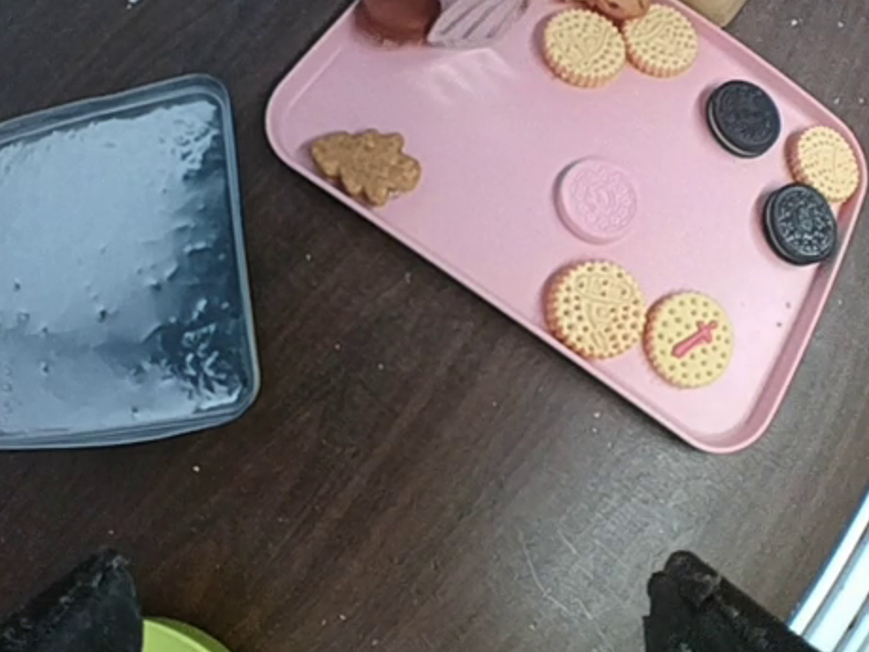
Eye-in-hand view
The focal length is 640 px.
(1) In a right-to-left scan of the image, is the metal tray at (x=97, y=259) met before or after the midpoint?
Solution: after
(2) If we cropped this photo down to only its left half, would the metal tray at (x=97, y=259) still be in it?
Solution: yes
